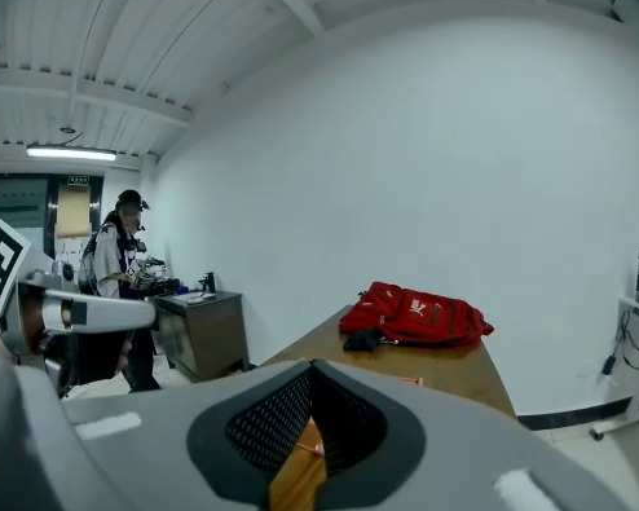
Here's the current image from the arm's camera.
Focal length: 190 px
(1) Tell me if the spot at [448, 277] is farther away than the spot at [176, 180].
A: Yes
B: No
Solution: B: No
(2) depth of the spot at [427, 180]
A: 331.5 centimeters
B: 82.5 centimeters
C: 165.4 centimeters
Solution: B: 82.5 centimeters
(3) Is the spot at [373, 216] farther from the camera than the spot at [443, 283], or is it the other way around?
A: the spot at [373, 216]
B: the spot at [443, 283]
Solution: A: the spot at [373, 216]
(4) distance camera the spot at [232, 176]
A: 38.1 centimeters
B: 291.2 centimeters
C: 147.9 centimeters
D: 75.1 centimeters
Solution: C: 147.9 centimeters
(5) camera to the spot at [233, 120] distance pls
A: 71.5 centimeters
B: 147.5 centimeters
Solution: B: 147.5 centimeters
